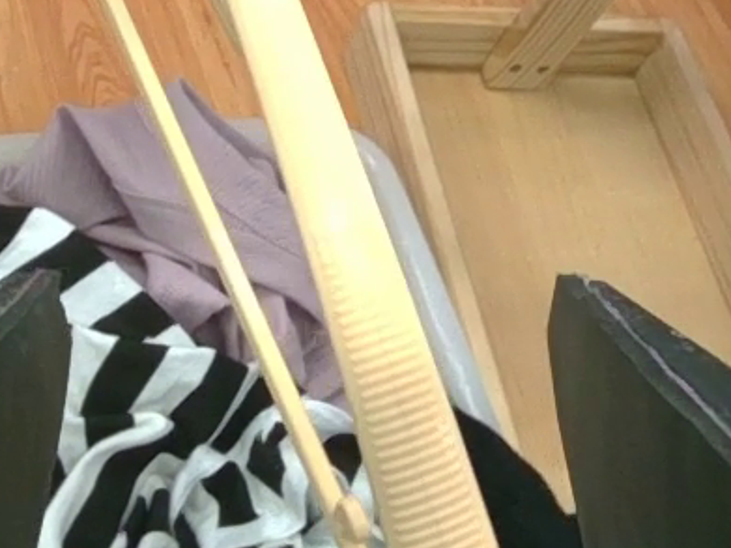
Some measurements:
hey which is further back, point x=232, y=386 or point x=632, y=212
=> point x=632, y=212
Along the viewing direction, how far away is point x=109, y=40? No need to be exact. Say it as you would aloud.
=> seven hundred twenty-nine millimetres
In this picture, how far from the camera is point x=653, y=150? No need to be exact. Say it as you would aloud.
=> eight hundred thirty-three millimetres
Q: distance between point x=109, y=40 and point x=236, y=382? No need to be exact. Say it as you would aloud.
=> three hundred fifteen millimetres
